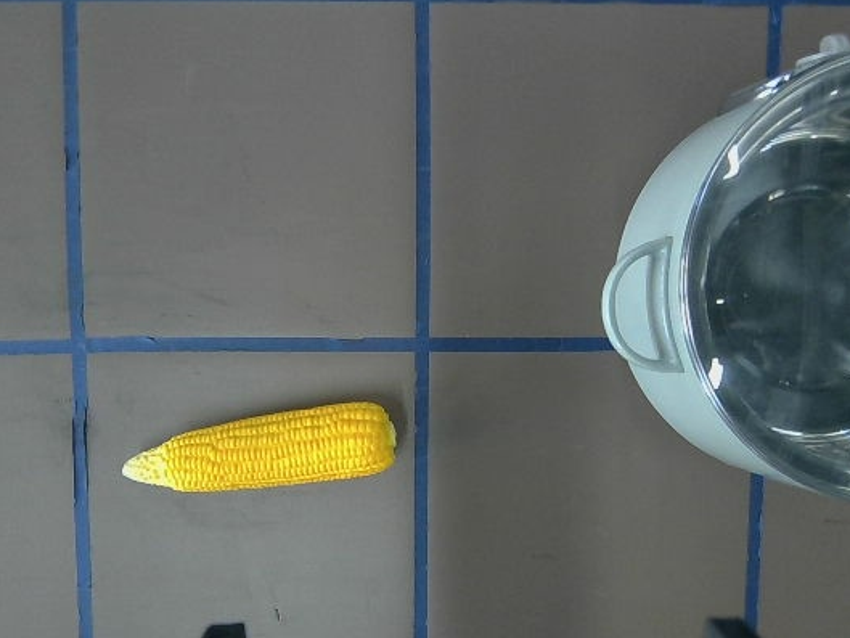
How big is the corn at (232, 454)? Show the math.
Real size: about 18.6 cm
Endpoints: (122, 468), (394, 434)
Size in pixels = sqrt((394 - 122)^2 + (468 - 434)^2) = 274 px
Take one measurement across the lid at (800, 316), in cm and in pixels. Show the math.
Real size: about 21.3 cm
Endpoints: (800, 74), (800, 482)
Size in pixels = 482 - 74 = 408 px
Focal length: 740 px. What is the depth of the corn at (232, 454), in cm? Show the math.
Depth = focal length * real size / size in pixels = 740 * 18.6 / 274 = 50.2 cm
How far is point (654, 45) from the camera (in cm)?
50.6
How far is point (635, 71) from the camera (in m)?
0.507
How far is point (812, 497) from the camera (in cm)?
52.8
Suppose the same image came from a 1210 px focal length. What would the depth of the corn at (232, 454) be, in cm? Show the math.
Depth = focal length * real size / size in pixels = 1210 * 18.6 / 274 = 82.1 cm
